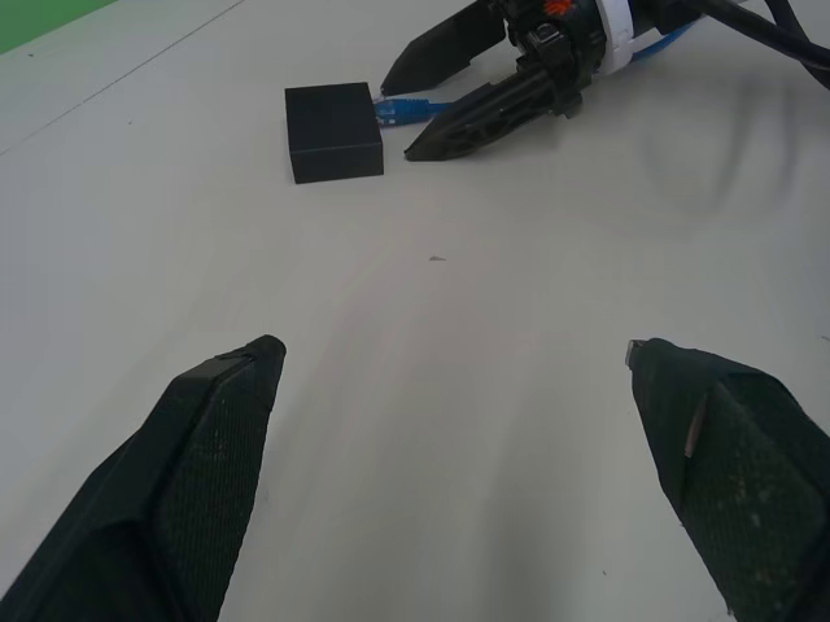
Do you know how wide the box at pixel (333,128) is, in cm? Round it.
Around 5 cm
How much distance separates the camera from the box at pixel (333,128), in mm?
Around 264 mm
